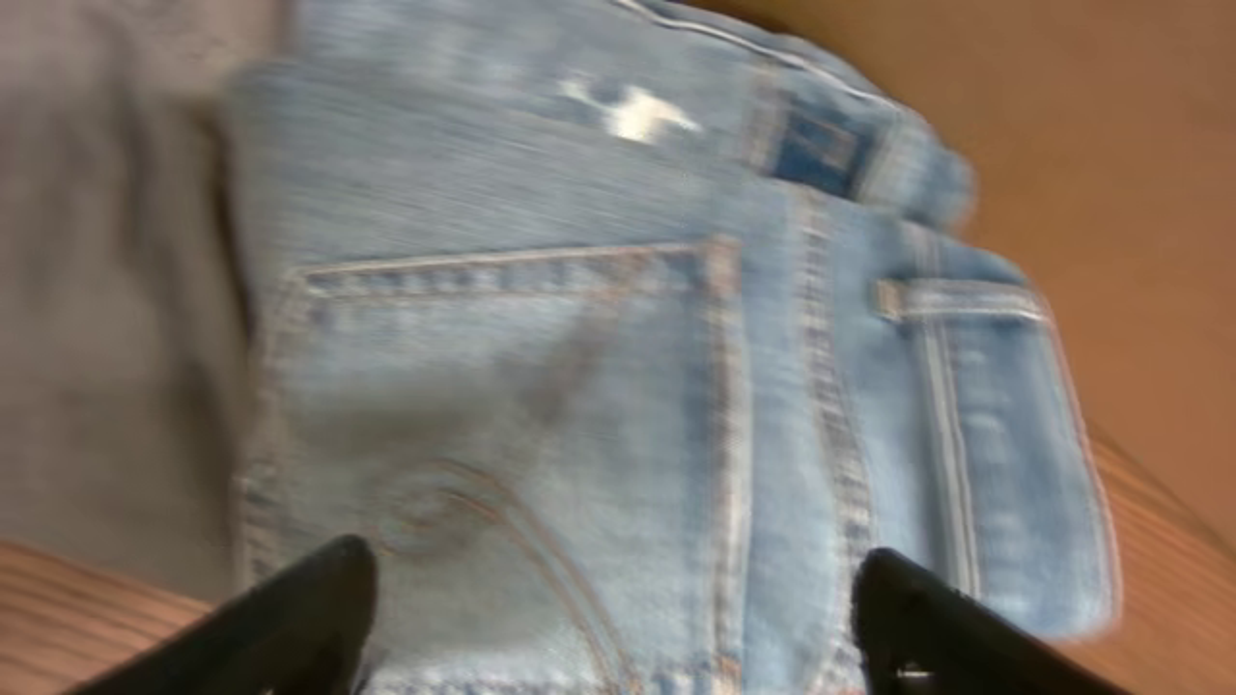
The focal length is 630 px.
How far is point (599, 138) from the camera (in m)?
0.178
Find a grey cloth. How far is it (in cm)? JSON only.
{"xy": [122, 338], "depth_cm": 17.4}
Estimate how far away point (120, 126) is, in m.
0.175
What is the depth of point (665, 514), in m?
0.174
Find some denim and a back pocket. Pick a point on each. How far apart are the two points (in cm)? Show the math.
Denim: at (653, 375), depth ≈ 17.6 cm
Back pocket: at (505, 431), depth ≈ 16.5 cm
Gap in the image plane ≈ 4.2 cm
Depth gap = 17.6 - 16.5 = 1.1 cm
Straight-line distance = √(gap in the image plane² + depth gap²) = √(4.2² + 1.1²) = 4.3 cm
